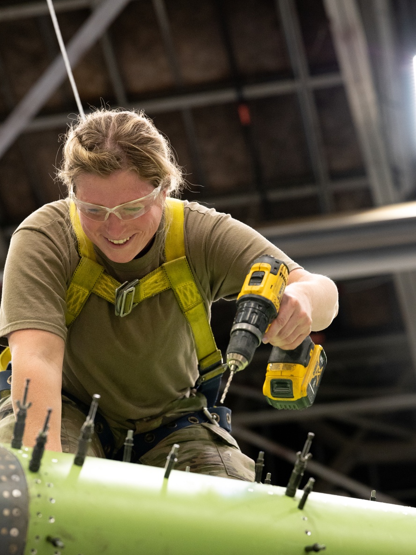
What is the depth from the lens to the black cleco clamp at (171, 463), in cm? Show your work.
Edges: (175, 443), (167, 478)
Real size across the view ≈ 4.7 cm
Size in pixels = √((175 - 167)² + (478 - 443)²) = 36 px
Focal length ≈ 1660 px
Distance from the camera = focal length · real size / size in pixels = 1660 · 4.7 / 36 = 216.7 cm
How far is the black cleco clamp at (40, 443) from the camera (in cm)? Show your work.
Edges: (49, 408), (32, 472)
Real size across the view ≈ 8.4 cm
Size in pixels = √((49 - 32)² + (472 - 408)²) = 66 px
Distance from the camera = focal length · real size / size in pixels = 1660 · 8.4 / 66 = 211.3 cm
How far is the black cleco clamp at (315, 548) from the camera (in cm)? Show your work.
Edges: (304, 547), (325, 547)
Real size across the view ≈ 2.7 cm
Size in pixels = 325 - 304 = 21 px
Distance from the camera = focal length · real size / size in pixels = 1660 · 2.7 / 21 = 213.4 cm
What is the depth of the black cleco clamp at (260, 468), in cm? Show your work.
Edges: (261, 450), (258, 483)
Real size across the view ≈ 4.6 cm
Size in pixels = √((261 - 258)² + (483 - 450)²) = 33 px
Distance from the camera = focal length · real size / size in pixels = 1660 · 4.6 / 33 = 231.4 cm
